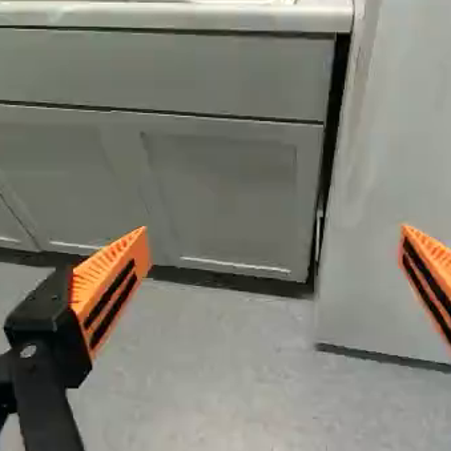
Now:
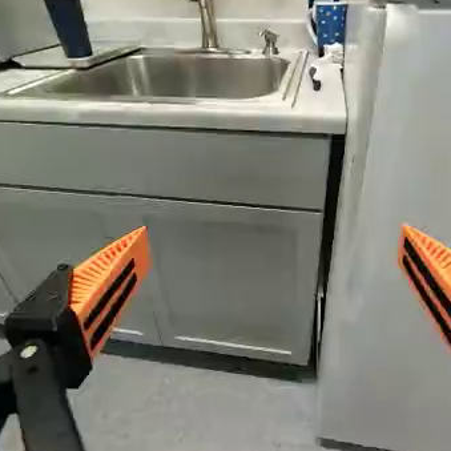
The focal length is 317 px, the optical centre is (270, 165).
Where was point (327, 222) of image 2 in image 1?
[329, 134]
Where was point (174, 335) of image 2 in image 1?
[176, 255]
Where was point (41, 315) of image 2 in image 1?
on the gripper
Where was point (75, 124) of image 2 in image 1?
[60, 28]
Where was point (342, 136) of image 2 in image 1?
[347, 35]
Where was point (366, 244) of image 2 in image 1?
[369, 141]
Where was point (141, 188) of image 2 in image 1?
[136, 101]
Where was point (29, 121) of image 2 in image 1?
[12, 26]
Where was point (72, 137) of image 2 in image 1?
[59, 44]
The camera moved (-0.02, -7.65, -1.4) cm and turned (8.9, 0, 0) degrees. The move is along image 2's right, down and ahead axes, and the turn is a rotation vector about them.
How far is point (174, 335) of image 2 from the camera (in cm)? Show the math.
Same point in image 1: (176, 255)
Lens distortion: small
Without the rotation = (176, 255) rotated by (-8.9, 0, 0) degrees = (170, 311)
Shift in y = 311 - 335 = -24 px
Pixels from centre = 311 - 165 = 146 px
Depth = (focal length × move down - pixels from centre × move ahead) / shift = (317 × (-7.65) - 146 × (-1.4)) / (-24) = (-2425.05 - (-204.4)) / (-24) = -2220.65 / (-24) = 92.5 cm
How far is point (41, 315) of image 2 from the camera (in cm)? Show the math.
Same point in image 1: it moves with the camera, so can't triangulate
Depth ≈ 10.6 cm
